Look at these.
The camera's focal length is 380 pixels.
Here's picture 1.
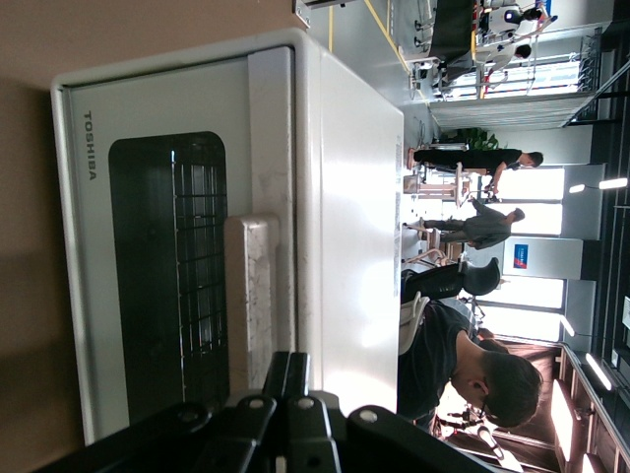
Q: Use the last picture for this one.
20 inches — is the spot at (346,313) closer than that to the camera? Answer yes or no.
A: Yes
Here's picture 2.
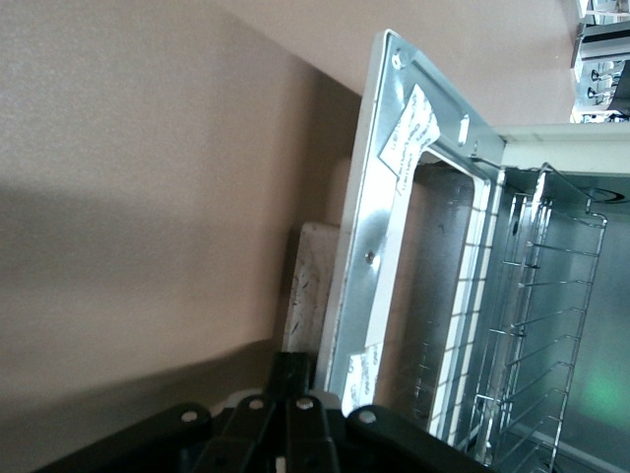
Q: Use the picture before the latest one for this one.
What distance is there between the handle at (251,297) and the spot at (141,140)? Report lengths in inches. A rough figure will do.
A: 5
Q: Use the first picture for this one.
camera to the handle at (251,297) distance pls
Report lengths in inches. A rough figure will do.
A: 6
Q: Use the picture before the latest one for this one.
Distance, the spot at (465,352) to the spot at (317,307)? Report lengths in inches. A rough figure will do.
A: 47
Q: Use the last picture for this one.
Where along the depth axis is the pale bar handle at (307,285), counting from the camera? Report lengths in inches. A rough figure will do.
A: 7
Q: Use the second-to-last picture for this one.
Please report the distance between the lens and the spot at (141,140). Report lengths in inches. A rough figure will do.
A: 9
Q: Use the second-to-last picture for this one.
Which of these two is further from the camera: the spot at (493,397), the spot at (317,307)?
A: spot at (493,397)
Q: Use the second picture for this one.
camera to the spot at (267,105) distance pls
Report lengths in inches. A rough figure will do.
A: 6
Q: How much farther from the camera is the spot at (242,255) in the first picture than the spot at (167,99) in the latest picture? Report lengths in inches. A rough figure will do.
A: 1
